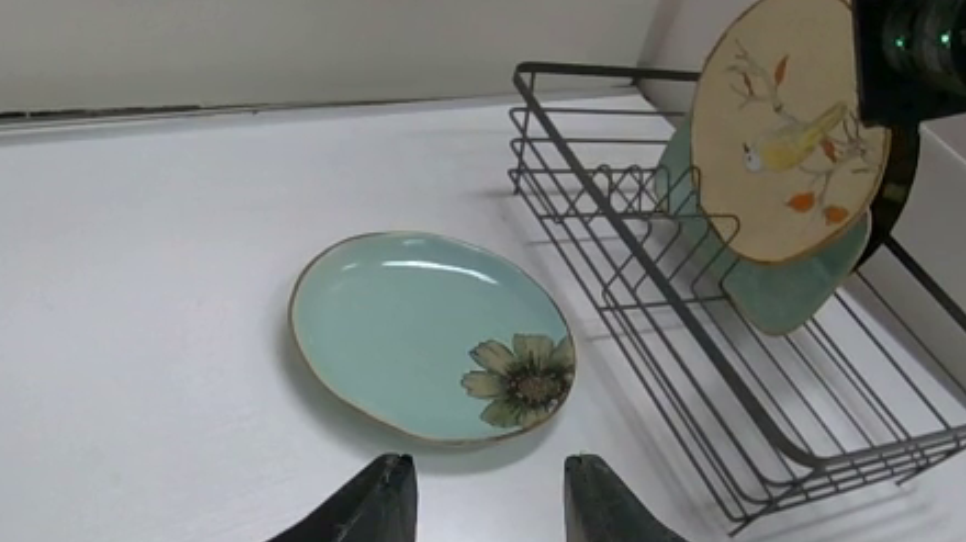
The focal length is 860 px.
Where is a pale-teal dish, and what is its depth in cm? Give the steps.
Position in the image: (418, 328)
Edge pixels: (299, 279), (567, 394)
Size in pixels = sqrt((567 - 299)**2 + (394 - 279)**2) = 292 px
True size ~ 19.5 cm
Depth = focal length * true size / size in pixels = 860 * 19.5 / 292 = 57.4 cm
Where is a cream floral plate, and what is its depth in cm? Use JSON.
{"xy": [789, 165], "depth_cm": 63.0}
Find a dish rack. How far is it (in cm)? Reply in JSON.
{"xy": [892, 382], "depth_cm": 74.3}
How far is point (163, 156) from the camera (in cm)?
63.9
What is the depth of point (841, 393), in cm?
71.0
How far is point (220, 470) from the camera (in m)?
0.478
